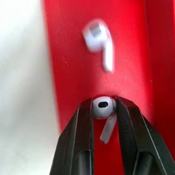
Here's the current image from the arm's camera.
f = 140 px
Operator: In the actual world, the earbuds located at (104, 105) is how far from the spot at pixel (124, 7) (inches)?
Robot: about 2.8 in
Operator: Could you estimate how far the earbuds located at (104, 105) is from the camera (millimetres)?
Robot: about 89 mm
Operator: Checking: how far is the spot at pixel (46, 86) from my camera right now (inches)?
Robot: about 4.2 in
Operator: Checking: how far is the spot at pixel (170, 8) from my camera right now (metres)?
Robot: about 0.080 m
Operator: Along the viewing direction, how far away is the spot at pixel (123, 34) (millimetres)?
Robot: about 103 mm
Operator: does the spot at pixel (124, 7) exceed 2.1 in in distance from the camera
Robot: yes
